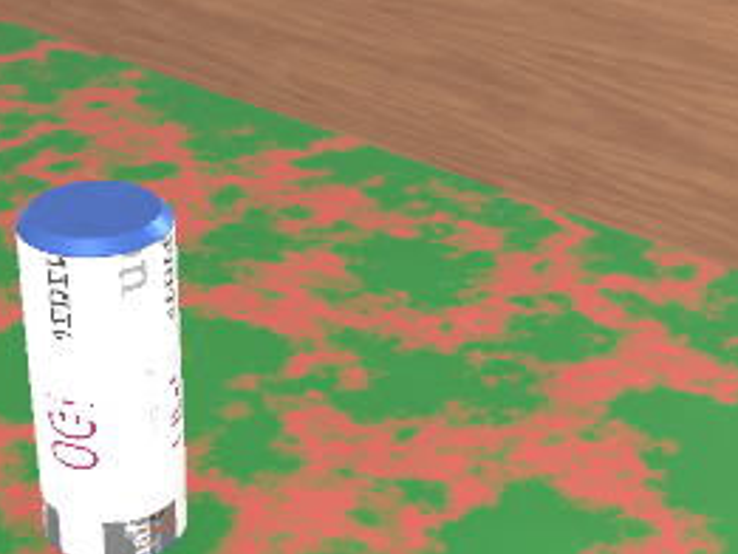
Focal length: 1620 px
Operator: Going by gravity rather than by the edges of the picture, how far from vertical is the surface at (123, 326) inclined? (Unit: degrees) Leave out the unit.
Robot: 0
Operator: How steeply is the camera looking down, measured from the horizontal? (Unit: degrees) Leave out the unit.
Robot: 28
